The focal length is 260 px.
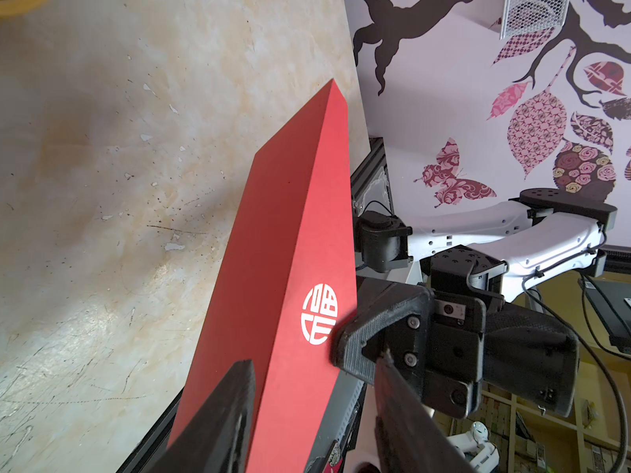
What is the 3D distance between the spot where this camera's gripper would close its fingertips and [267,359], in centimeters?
1.7

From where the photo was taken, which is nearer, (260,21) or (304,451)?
(304,451)

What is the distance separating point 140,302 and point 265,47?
0.335m

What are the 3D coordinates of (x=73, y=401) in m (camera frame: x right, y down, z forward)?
(-0.208, 0.132, 0.226)

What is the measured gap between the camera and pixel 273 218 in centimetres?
14.4

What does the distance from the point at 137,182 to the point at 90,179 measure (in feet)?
0.117

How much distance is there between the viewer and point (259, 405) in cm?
9.8

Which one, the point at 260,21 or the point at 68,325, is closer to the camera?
the point at 68,325

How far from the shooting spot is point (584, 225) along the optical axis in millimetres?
373

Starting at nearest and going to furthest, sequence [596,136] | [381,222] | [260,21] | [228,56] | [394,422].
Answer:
[394,422]
[228,56]
[260,21]
[381,222]
[596,136]

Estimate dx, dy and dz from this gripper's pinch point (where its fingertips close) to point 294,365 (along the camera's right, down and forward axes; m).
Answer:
(-0.006, 0.003, 0.013)

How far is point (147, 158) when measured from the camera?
0.820ft

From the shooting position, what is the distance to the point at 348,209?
14.6 cm

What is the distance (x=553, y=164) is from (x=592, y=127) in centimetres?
8.3

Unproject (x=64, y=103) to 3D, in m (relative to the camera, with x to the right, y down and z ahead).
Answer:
(-0.196, -0.097, 0.197)

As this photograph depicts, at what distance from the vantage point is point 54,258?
204 millimetres

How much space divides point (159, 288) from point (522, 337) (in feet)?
1.078

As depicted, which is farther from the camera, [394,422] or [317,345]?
[317,345]

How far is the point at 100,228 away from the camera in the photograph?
0.226m

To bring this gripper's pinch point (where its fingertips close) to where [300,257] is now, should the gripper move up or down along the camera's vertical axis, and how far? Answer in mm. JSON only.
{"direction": "up", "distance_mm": 38}

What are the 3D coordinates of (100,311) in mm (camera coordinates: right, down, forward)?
(-193, 63, 233)

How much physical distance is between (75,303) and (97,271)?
0.091 feet

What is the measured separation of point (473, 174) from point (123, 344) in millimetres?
740

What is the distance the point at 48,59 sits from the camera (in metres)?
0.186

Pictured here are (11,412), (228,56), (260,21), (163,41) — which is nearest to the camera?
(11,412)

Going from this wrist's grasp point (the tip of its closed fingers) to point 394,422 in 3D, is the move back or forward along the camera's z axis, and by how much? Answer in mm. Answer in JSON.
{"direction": "back", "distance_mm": 23}

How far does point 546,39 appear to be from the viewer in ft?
1.495
